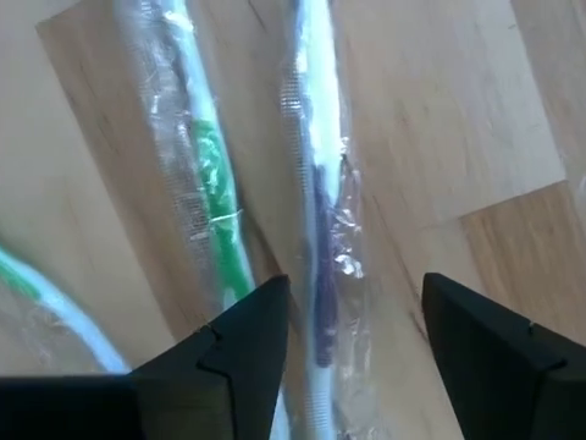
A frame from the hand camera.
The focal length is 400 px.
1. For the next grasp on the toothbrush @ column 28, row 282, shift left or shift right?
Left.
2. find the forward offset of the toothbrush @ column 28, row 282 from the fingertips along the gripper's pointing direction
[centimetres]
1.7cm.
